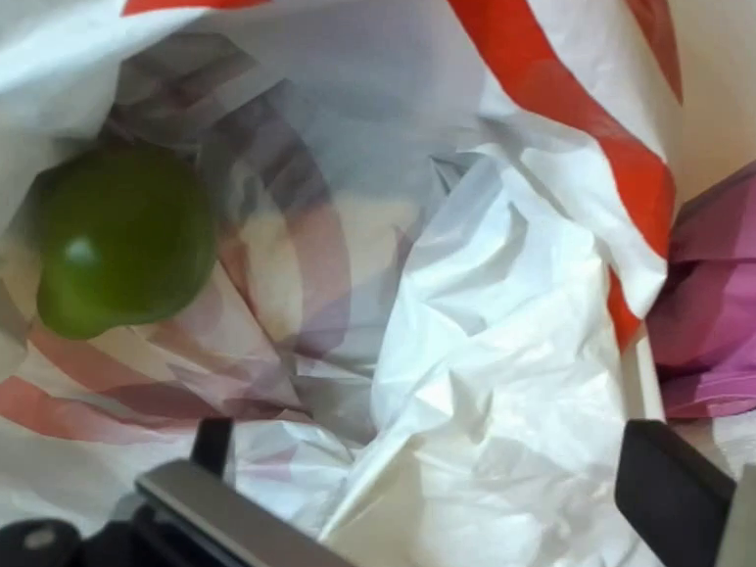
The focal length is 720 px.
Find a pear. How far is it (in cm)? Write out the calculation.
Pixel: (124, 236)
Edges: (109, 137), (134, 325)
Size in the image = √((134 − 109)² + (325 − 137)²) = 190 px
True size ≈ 6.8 cm
Depth = focal length × true size / size in the image = 720 × 6.8 / 190 = 25.8 cm
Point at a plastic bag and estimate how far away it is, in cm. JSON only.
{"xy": [496, 318], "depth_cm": 26.9}
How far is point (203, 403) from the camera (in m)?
0.356
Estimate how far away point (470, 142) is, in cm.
23.1
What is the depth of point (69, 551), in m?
0.100
